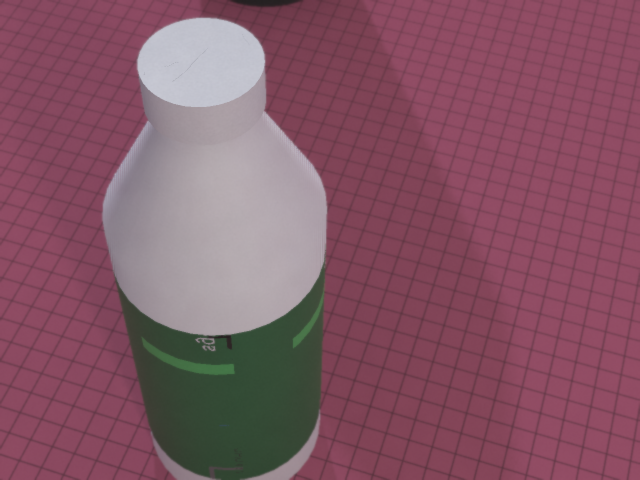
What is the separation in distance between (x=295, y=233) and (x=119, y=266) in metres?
0.049

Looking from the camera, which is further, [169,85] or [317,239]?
[317,239]

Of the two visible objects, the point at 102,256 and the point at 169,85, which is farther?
the point at 102,256

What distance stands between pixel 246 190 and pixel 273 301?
3.6 centimetres

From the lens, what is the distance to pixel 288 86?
506 millimetres

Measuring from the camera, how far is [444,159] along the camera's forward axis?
480 millimetres

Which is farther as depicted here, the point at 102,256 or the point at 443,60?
the point at 443,60

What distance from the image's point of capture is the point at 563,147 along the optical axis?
0.486 metres

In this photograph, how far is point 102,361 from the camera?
417 mm

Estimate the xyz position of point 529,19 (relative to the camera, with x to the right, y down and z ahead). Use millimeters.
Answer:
(102, -107, 536)

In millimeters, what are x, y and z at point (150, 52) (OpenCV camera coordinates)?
(-40, -44, 261)

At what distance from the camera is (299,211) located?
11.36 inches

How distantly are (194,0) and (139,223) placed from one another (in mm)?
282

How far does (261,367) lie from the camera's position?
0.318m

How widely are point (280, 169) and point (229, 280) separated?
1.23 inches

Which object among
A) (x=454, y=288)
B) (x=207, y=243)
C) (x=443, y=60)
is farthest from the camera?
(x=443, y=60)

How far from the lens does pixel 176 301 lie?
288 mm

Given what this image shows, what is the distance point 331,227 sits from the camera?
0.457 meters

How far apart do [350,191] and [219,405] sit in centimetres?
16.1

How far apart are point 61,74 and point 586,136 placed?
241 millimetres

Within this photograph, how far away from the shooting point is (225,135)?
0.260 meters

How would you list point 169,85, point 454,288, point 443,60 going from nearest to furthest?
point 169,85 → point 454,288 → point 443,60

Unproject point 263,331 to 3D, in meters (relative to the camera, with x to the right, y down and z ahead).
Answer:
(-0.016, 0.025, 0.303)
